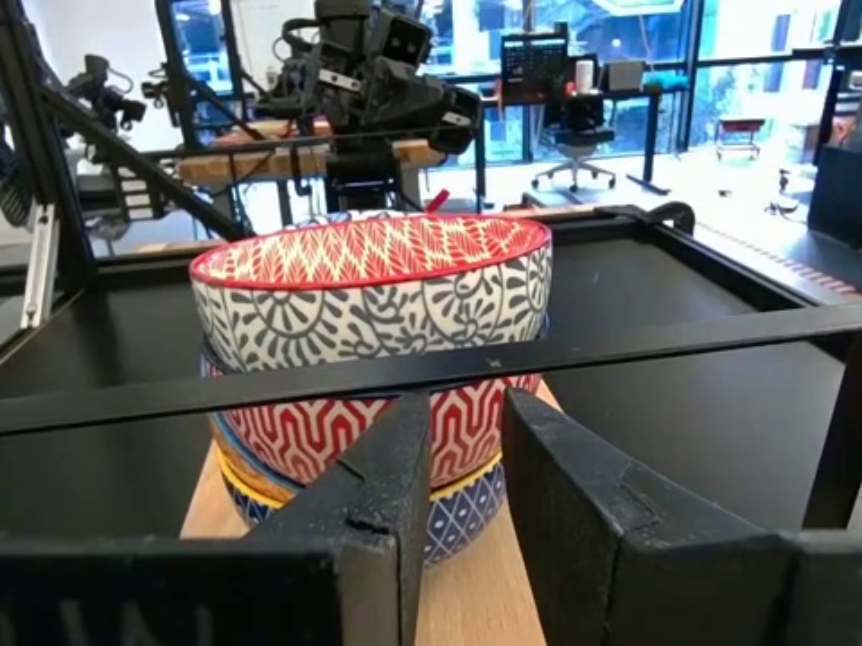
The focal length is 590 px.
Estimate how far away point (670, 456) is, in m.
0.350
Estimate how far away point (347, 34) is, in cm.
52.4
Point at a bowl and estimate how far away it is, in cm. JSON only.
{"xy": [419, 284], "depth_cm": 15.4}
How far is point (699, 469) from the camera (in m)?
0.333
